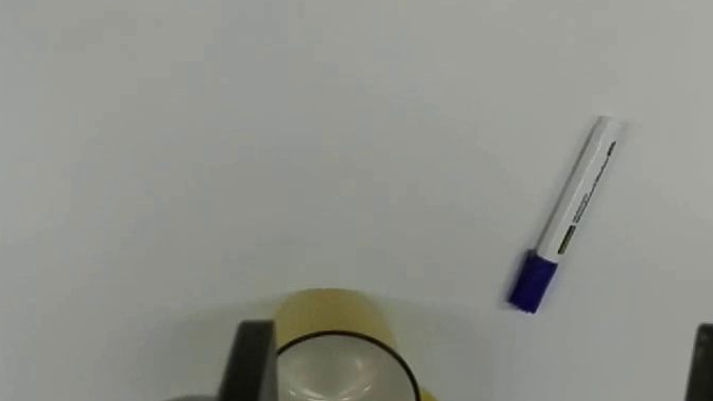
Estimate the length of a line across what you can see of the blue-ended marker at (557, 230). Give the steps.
True size ≈ 13.1 cm
Endpoints: (518, 308), (614, 119)
Size in pixels = sqrt((614 - 518)^2 + (308 - 119)^2) = 212 px
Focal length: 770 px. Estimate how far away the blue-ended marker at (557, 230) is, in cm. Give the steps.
Depth = focal length * true size / size in pixels = 770 * 13.1 / 212 = 47.6 cm
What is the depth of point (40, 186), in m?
0.461
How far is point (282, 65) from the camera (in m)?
0.450
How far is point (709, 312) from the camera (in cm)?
52.0
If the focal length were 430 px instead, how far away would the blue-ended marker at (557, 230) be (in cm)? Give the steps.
Depth = focal length * true size / size in pixels = 430 * 13.1 / 212 = 26.6 cm
